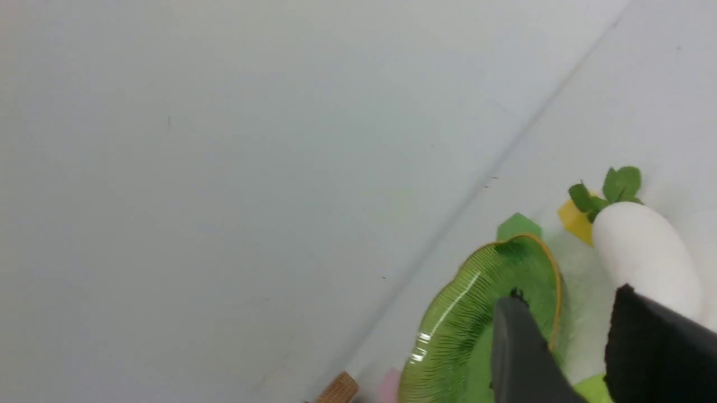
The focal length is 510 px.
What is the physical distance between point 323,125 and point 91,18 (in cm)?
33.8

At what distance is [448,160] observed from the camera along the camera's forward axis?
30.46 inches

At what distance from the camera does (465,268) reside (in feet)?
1.900

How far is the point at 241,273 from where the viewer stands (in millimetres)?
840

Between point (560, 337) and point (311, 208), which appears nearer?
point (560, 337)

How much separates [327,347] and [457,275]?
402 millimetres

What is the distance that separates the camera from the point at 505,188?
69.7cm

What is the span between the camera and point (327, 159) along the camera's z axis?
0.770m

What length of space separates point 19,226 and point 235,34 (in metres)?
0.468

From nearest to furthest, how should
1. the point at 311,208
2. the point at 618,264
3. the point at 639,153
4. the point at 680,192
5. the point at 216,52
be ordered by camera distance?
the point at 618,264 → the point at 680,192 → the point at 639,153 → the point at 216,52 → the point at 311,208

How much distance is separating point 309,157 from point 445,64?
239 mm

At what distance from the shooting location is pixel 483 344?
53.3 cm

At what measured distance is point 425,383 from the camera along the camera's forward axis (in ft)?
1.813

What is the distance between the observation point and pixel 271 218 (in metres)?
0.807

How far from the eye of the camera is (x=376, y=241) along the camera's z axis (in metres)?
0.828

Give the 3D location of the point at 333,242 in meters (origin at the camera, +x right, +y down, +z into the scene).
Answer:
(-0.059, 0.051, 0.826)

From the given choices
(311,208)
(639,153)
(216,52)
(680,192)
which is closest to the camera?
(680,192)

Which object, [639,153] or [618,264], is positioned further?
[639,153]

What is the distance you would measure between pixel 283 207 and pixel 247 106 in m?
0.166

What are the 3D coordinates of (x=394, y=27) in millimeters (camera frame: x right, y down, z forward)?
(34, -250, 693)

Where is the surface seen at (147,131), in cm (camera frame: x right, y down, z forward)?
(-32.4, -11.5, 74.6)

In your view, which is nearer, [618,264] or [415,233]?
[618,264]

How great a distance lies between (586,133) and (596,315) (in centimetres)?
25.1
